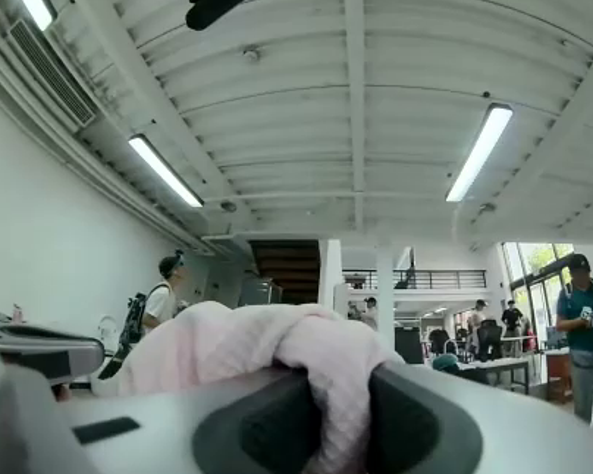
(1) Compute the depth of the surface at (239,129) in camera coordinates. (in metres)
Solution: 2.16 metres
(2) Quick one: depth of the surface at (461,214) in metres?
Solution: 2.84 metres
(3) Measure how far the surface at (461,214) and the surface at (314,212) are from each other. (in metres)
Solution: 2.33 metres
